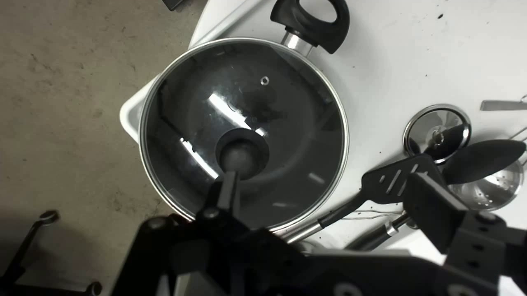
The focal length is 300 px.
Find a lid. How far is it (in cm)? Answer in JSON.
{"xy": [438, 130], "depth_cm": 46.9}
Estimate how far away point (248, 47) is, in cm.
34.1
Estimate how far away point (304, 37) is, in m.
0.331
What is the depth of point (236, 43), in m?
0.334
